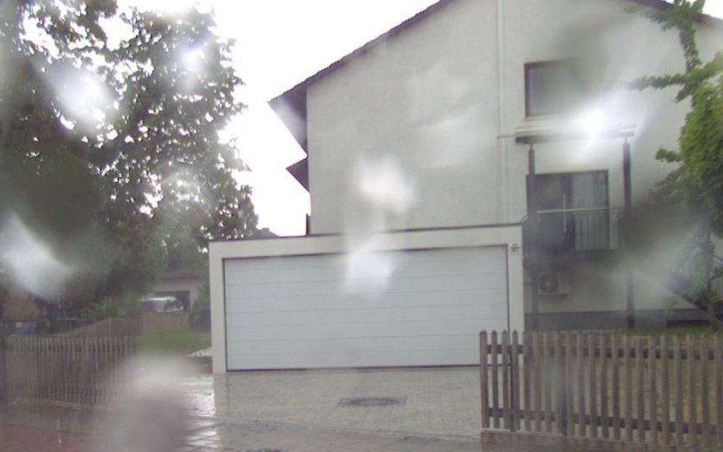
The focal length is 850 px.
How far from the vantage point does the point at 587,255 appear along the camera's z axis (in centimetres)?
2052

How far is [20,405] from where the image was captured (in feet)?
42.3

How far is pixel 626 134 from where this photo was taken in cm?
2244

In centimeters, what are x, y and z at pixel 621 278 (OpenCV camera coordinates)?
(630, 132, 2218)

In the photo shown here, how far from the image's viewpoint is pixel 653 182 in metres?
22.4

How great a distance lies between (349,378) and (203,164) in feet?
21.1

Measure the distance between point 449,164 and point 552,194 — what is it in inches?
104

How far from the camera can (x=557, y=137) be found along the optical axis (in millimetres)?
22514

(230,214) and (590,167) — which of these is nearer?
(230,214)

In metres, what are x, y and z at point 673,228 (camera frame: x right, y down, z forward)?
(7.43, 0.15, 22.13)

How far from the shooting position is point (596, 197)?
74.1 feet

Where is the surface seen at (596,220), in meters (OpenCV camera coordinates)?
(5.74, -0.06, 22.51)

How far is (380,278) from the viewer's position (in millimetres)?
16654

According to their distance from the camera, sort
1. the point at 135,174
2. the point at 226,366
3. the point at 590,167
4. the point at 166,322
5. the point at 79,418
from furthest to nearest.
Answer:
the point at 166,322 > the point at 590,167 > the point at 135,174 > the point at 226,366 > the point at 79,418

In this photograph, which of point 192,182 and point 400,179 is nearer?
point 192,182

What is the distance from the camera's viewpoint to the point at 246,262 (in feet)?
55.4

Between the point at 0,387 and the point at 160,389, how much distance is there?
9.39ft

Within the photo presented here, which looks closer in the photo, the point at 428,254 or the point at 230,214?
the point at 428,254

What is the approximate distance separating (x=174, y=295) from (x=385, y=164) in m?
31.4

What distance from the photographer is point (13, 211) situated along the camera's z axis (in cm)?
1810

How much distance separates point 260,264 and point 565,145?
30.9 feet

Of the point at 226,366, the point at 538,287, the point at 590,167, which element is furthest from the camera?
the point at 590,167

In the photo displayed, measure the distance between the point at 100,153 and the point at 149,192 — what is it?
7.55ft
